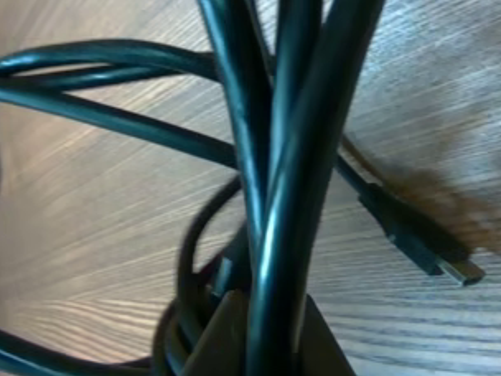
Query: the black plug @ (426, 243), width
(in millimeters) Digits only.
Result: 16
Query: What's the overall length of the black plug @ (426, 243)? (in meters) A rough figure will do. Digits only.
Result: 0.05
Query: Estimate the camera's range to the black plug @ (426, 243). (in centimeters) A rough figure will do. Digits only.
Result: 19
